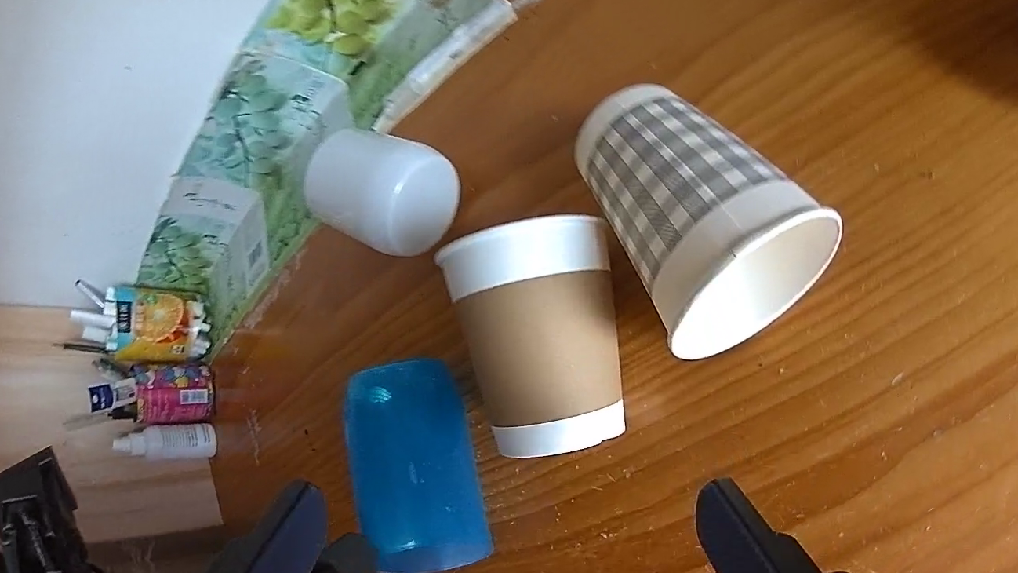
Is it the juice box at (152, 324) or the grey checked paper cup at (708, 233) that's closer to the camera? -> The grey checked paper cup.
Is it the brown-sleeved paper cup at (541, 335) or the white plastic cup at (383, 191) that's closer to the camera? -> The brown-sleeved paper cup.
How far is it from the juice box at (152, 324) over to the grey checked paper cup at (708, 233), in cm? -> 54.9 cm.
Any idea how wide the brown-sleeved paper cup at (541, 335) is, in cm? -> 5.6 cm.
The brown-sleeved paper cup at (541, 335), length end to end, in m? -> 0.082 m.
